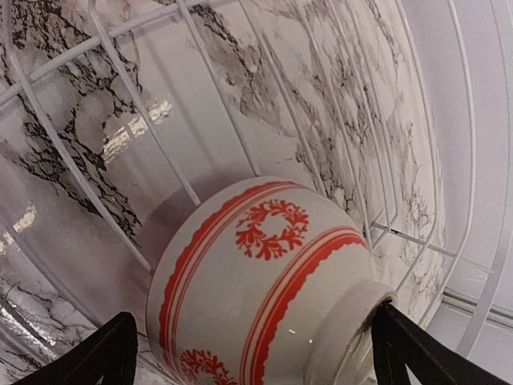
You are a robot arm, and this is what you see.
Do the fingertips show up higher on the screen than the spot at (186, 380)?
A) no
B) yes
B
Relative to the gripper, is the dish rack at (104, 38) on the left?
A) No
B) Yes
B
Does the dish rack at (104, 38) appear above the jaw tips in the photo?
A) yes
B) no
A
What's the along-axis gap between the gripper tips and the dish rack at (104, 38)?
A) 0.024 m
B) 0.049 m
B
